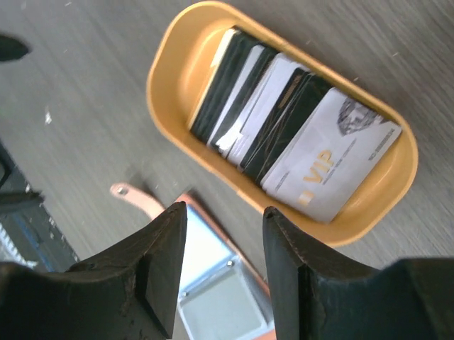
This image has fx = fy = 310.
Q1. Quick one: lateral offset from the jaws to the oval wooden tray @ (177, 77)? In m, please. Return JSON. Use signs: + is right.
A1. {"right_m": -0.040}

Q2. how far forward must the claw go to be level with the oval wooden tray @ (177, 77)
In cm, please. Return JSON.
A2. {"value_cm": 14.2}

